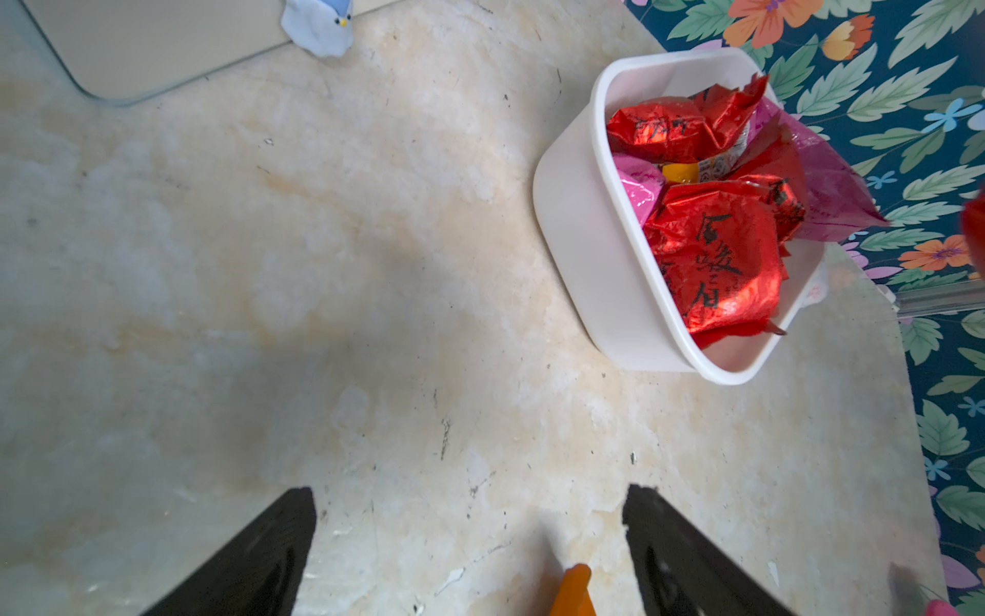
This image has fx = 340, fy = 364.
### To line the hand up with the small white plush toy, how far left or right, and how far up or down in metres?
0.064 to the left; 0.122 up

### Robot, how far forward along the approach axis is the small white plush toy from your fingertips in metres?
0.108

